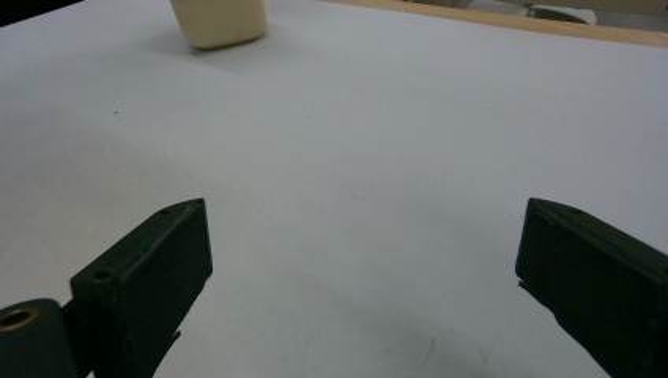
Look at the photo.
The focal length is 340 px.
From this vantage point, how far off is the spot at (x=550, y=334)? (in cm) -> Its depth is about 12.9 centimetres.
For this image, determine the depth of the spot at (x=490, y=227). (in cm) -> It's roughly 16.6 centimetres from the lens.
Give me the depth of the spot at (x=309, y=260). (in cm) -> Maybe 16.0 centimetres.
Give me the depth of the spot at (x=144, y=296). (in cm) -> About 6.4 centimetres from the camera.
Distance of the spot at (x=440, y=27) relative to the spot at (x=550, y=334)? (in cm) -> Approximately 30.4 centimetres.
